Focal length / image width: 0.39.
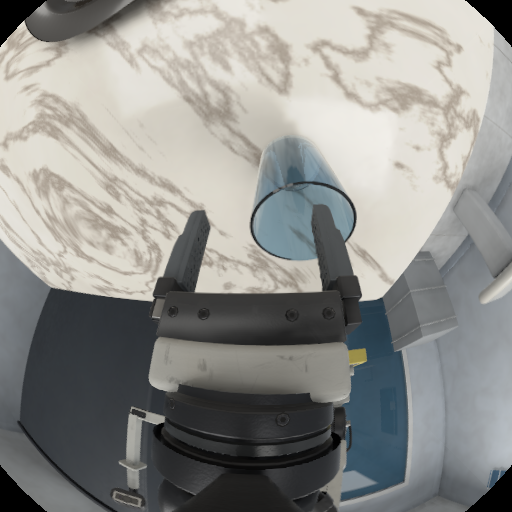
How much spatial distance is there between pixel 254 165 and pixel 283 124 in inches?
1.93

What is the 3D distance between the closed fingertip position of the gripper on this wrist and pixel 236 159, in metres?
0.08

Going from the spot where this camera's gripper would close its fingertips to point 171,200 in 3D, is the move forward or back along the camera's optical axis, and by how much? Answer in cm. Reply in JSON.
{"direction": "forward", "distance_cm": 8.3}

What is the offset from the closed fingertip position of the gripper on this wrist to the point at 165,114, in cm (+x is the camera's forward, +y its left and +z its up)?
(0.4, 8.2, 9.8)

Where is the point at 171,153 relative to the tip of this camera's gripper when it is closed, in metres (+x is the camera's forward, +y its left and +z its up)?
(0.037, 0.084, 0.073)

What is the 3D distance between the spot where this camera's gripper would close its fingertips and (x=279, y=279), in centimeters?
22.3

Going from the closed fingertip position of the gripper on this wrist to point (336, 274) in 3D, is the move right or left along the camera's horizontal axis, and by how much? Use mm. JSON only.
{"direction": "right", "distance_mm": 35}

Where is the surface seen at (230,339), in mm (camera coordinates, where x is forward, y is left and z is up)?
(62, 9, -28)

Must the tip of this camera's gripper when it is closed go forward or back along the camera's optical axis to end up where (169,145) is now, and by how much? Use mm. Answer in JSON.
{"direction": "forward", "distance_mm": 30}

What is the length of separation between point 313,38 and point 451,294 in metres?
2.87

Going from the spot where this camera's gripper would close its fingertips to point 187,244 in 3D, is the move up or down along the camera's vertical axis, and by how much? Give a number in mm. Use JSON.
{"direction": "down", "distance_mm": 20}

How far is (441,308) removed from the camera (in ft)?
3.82

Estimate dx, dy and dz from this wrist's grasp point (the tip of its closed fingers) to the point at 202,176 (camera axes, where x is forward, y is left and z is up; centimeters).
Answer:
(5.9, 5.6, 5.5)

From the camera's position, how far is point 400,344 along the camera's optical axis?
54.13 inches

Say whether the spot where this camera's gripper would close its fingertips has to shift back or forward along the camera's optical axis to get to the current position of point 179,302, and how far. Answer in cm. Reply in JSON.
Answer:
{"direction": "back", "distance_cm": 5.5}

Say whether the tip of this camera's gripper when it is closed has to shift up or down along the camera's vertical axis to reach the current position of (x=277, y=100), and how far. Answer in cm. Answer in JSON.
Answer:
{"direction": "up", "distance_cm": 9.8}

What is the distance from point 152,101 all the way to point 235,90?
0.07m

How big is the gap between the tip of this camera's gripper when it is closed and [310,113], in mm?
102

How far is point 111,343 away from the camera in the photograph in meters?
0.88

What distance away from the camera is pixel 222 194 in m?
0.20
